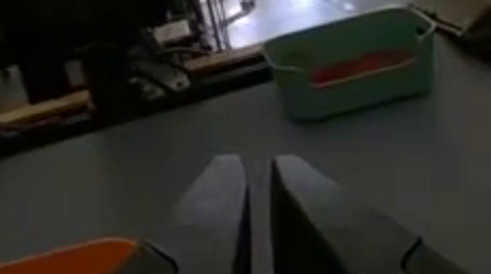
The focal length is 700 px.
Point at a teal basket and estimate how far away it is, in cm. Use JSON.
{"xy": [384, 48], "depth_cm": 71.4}
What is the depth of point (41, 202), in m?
0.625
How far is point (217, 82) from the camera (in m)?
0.772
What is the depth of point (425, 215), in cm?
45.3
